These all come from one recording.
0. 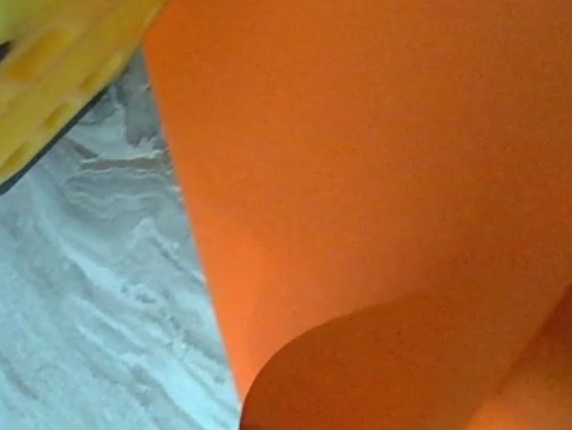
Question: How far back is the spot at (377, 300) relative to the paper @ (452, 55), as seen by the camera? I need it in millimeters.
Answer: 21

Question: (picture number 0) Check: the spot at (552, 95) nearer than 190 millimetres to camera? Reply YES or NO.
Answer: YES

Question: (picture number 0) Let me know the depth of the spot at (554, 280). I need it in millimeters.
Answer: 92

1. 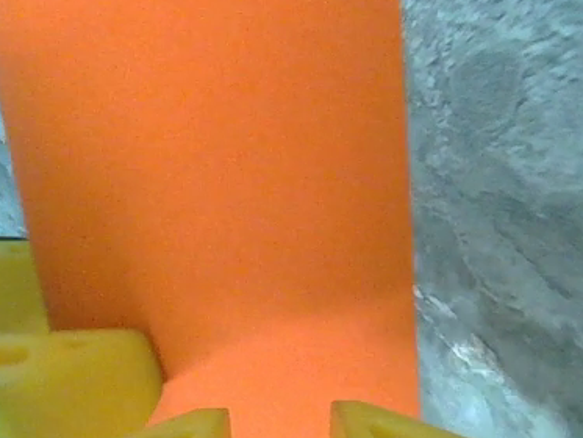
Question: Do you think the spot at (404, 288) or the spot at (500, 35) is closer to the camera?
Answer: spot at (500, 35)

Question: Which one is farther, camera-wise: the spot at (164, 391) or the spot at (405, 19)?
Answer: spot at (164, 391)

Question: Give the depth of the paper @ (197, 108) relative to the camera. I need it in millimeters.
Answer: 107

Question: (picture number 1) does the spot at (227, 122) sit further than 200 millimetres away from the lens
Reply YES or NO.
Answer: NO

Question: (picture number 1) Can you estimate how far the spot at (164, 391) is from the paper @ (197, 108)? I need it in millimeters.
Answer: 60

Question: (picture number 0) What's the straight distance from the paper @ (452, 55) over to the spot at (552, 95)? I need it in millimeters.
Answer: 14

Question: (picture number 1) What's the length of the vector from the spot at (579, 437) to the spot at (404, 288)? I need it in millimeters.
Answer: 34

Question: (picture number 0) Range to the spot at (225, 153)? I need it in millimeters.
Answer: 125

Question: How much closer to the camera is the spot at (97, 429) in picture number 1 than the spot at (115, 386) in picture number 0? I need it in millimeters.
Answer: 80

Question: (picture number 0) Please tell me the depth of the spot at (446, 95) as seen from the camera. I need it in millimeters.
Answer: 93

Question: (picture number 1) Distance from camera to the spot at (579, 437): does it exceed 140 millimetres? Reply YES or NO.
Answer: NO

